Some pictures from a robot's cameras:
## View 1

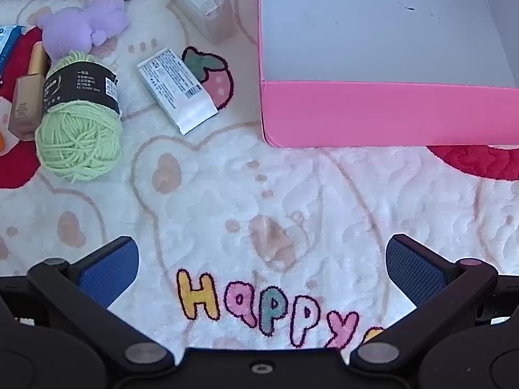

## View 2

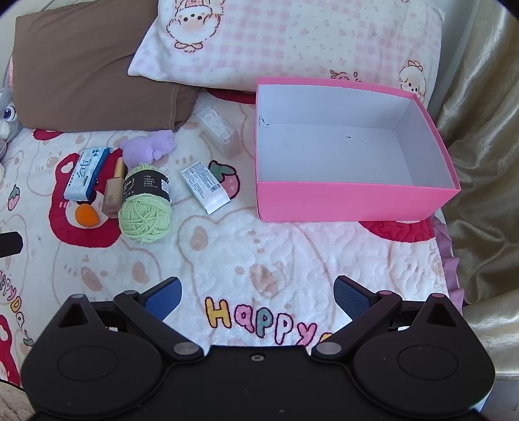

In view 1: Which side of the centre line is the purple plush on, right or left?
left
